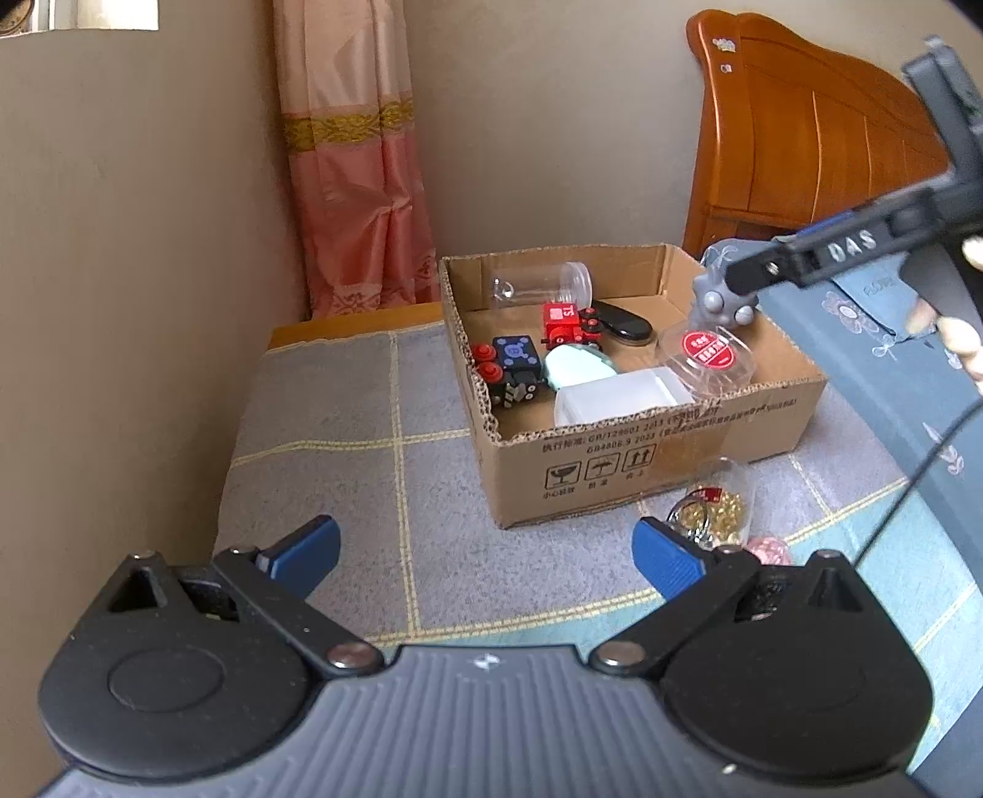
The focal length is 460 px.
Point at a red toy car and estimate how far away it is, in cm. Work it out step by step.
Location: (568, 325)
Edge pixels: (544, 326), (600, 326)
Span in the image = 600 - 544 = 56 px
Real span: about 4.7 cm
Distance from the camera = focal length * real span / span in the image = 460 * 4.7 / 56 = 38.6 cm
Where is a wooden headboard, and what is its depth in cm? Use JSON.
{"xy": [806, 131], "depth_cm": 80.4}
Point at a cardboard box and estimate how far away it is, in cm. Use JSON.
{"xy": [540, 469], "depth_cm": 24.2}
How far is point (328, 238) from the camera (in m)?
0.739
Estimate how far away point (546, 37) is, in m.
0.768
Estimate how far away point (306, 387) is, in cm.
37.5
